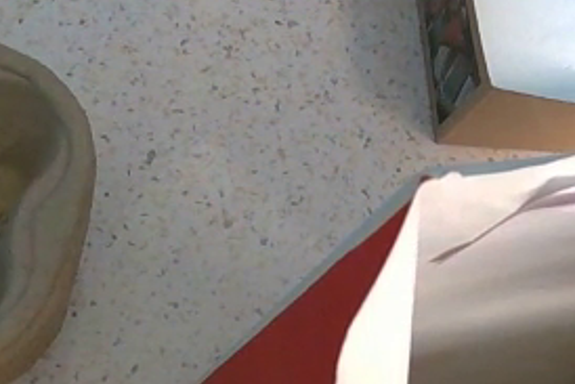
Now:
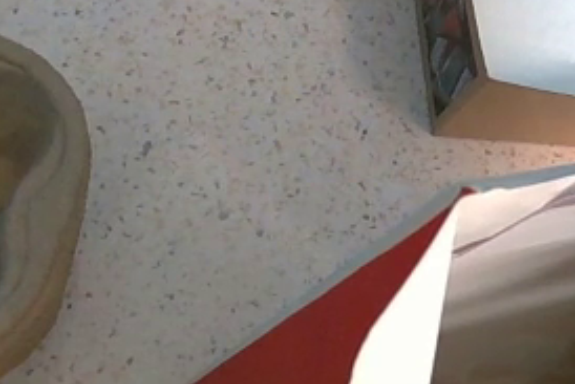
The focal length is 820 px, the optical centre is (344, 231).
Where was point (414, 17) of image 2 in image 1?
[417, 26]
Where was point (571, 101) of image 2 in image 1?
[574, 109]
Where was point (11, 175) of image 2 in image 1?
[16, 184]
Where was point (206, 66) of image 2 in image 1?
[210, 74]
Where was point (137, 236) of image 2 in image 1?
[141, 244]
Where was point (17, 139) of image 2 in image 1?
[23, 149]
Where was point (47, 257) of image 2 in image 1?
[52, 266]
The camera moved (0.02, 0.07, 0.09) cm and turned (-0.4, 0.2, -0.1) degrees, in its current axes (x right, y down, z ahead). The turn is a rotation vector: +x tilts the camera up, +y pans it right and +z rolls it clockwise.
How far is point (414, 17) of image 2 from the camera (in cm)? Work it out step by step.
Same point in image 1: (417, 26)
Lens distortion: small
Corrected for the turn = (417, 26) rotated by (0.4, -0.2, 0.1) degrees = (415, 20)
Disparity in y = 20 - 17 = 3 px, too small to triangulate
Depth by eye: about 42.4 cm
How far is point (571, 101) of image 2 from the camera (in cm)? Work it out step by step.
Same point in image 1: (574, 109)
Lens distortion: small
Corrected for the turn = (574, 109) rotated by (0.4, -0.2, 0.1) degrees = (571, 104)
Disparity in y = 104 - 101 = 3 px, too small to triangulate
Depth by eye: about 36.8 cm
